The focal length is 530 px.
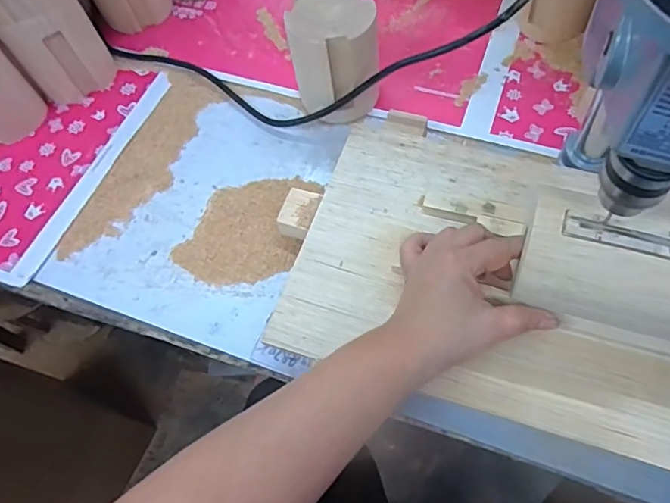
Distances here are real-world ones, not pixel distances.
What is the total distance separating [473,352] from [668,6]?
0.237 m

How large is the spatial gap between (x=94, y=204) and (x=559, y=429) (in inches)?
17.13

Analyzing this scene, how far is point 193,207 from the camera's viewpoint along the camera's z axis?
0.490 meters

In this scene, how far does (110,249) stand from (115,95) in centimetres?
18.6

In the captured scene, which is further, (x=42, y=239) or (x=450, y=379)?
(x=42, y=239)

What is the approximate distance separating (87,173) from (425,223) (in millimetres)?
330

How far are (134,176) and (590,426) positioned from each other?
438mm

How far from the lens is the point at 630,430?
33.6cm

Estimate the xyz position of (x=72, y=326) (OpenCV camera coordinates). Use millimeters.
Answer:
(-582, 164, 1231)

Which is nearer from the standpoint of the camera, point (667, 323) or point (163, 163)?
point (667, 323)

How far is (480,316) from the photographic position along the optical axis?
32.4 centimetres

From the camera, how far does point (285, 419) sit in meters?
0.298

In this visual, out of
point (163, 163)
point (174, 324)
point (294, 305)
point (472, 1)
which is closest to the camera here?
point (294, 305)

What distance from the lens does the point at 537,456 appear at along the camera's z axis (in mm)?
379

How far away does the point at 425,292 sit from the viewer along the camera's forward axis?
339mm

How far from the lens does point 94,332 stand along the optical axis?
3.931ft

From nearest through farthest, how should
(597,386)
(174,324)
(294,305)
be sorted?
1. (597,386)
2. (294,305)
3. (174,324)

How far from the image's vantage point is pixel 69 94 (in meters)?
0.559

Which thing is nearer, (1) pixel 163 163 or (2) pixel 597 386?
(2) pixel 597 386

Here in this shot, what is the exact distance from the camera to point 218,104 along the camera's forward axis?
54.0cm

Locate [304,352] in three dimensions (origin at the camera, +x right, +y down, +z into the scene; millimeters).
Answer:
(-21, 73, 390)

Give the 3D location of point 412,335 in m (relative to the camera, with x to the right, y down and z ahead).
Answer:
(0.048, 0.051, 0.323)

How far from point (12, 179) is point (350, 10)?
1.194 ft
